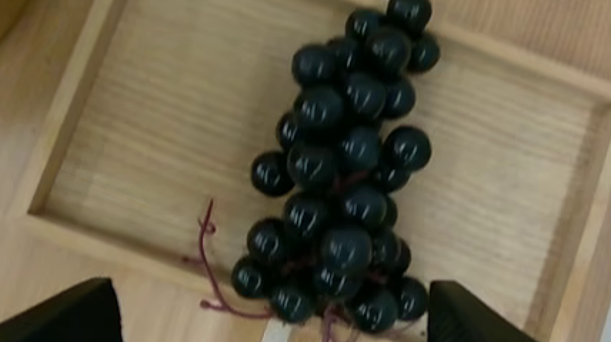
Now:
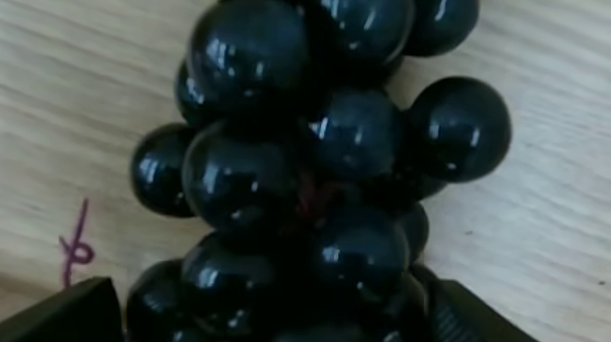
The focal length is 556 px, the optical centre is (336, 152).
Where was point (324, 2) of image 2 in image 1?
[348, 91]
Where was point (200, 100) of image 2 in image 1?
[291, 135]
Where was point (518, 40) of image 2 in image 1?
[440, 120]
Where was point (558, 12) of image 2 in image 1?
[460, 106]
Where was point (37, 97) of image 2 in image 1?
[188, 145]
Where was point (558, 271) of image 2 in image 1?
[471, 248]
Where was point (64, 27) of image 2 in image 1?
[206, 109]
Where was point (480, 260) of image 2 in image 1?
[427, 240]
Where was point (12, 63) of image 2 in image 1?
[176, 127]
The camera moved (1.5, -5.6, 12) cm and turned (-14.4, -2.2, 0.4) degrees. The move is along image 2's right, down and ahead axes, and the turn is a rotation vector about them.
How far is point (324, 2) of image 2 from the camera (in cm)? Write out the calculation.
Match in image 1: (348, 91)
Lens distortion: small
Corrected for the turn = (348, 91) rotated by (14.4, 2.2, -0.4) degrees = (370, -58)
Shift in y = -58 - 2 = -60 px
Pixels from centre = -58 - 152 = -210 px
Depth = (focal length * move down - pixels from centre * move ahead) / shift = (556 * (-5.6) - (-210) * 12) / (-60) = (-3113.6 - (-2520)) / (-60) = -593.6 / (-60) = 9.9 cm
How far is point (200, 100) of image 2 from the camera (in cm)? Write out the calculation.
Match in image 1: (291, 135)
Lens distortion: small
Corrected for the turn = (291, 135) rotated by (14.4, 2.2, -0.4) degrees = (311, -9)
Shift in x = 311 - 200 = 111 px
Pixels from centre = 311 - 336 = -25 px
Depth = (focal length * move right - pixels from centre * move ahead) / shift = (556 * 1.5 - (-25) * 12) / 111 = (834 - (-300)) / 111 = 1134 / 111 = 10.2 cm
